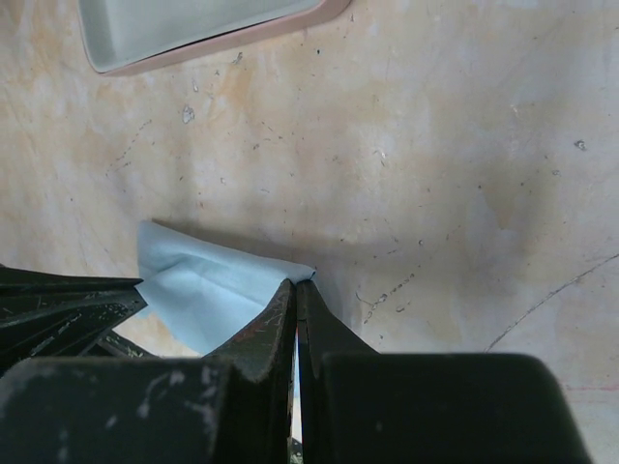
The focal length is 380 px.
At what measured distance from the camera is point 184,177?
20.3cm

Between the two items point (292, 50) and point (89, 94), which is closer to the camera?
point (292, 50)

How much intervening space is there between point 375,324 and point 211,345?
10.0 centimetres

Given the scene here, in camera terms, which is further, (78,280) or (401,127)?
(78,280)

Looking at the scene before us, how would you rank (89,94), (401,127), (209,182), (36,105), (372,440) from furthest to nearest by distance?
(36,105) → (89,94) → (209,182) → (401,127) → (372,440)

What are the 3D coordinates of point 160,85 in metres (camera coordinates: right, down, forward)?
(-0.078, -0.078, 0.197)

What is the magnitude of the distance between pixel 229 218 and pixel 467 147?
116 mm

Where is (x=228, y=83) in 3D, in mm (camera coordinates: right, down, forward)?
(-36, -68, 168)

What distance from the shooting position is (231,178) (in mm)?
181

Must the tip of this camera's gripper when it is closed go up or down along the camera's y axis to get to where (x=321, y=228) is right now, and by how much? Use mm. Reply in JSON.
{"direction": "up", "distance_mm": 23}

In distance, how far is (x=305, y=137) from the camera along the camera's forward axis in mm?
151

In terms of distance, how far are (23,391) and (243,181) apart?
0.150 metres

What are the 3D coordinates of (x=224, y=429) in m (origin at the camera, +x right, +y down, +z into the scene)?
(-0.007, 0.016, 0.030)

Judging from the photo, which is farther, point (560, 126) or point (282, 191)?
point (282, 191)

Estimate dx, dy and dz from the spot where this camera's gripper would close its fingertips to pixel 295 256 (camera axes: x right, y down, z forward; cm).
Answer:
(-0.2, -1.1, 2.0)

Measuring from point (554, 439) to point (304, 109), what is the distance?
137 millimetres

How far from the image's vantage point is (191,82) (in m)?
0.182

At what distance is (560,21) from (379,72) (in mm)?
51

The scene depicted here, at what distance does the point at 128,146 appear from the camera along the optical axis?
8.95 inches

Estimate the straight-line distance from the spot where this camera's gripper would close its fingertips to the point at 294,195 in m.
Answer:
0.039

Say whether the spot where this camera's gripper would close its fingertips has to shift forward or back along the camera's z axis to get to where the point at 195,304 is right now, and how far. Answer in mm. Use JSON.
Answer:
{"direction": "forward", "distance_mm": 62}

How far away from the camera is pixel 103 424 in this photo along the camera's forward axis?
3.0 centimetres

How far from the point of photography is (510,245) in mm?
117

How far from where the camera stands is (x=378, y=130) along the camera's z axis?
0.133m

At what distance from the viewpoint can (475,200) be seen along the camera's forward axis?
11.9cm

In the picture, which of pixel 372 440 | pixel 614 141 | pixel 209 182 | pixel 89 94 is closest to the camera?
pixel 372 440

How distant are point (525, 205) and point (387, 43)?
68mm
